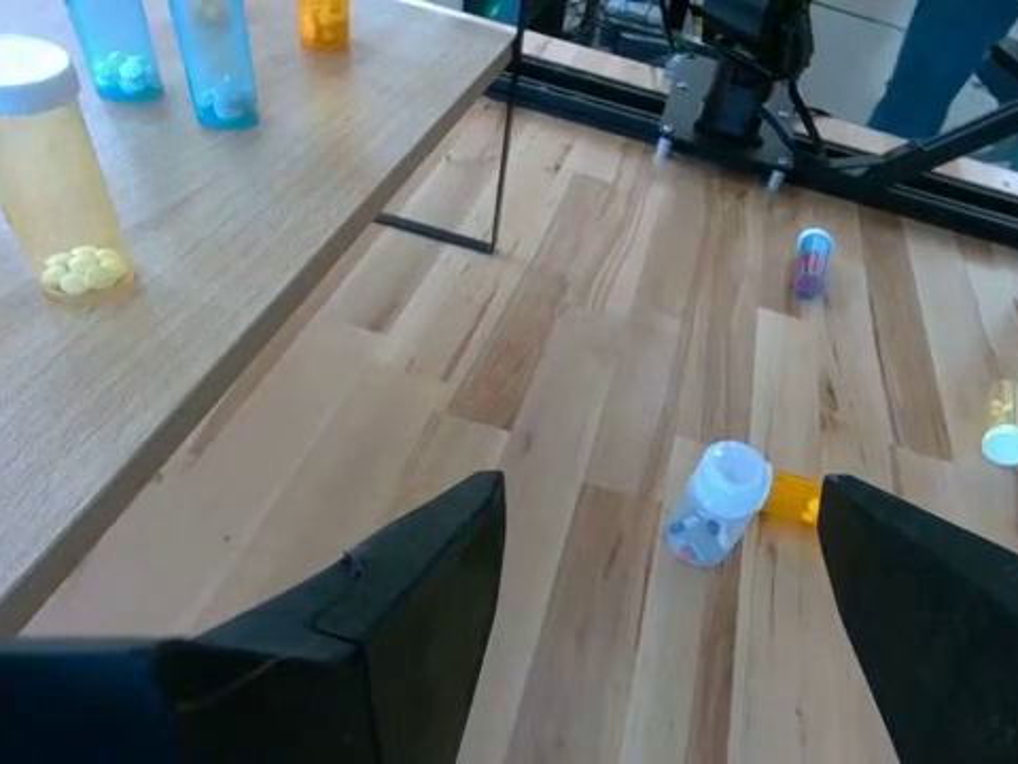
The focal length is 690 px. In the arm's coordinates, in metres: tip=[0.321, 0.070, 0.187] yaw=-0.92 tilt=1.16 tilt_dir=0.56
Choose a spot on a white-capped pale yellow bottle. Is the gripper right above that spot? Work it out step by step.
White-capped pale yellow bottle: pixel (3, 75)
Spot straight below the gripper: below the picture
Gap right in the picture ≈ -0.148 m
Gap up in the picture ≈ 0.090 m
Picture right, in the arm's axes = (cos(yaw), sin(yaw)) = (cos(-0.92), sin(-0.92)) = (0.606, -0.796)
Picture up, in the arm's axes = (-sin(yaw), cos(yaw)) = (0.796, 0.606)
Move = gap right × picture right + gap up × picture up = -0.148 × (0.606, -0.796) + 0.090 × (0.796, 0.606) = (-0.018, 0.172) m
New position = tip + move = (0.321, 0.070) + (-0.018, 0.172) = (0.303, 0.242) m
Length of the move = √((-0.018)² + 0.172²) = 0.173 m
Lined up (within 0.02 m)? 0.173 ≥ 0.02, so no
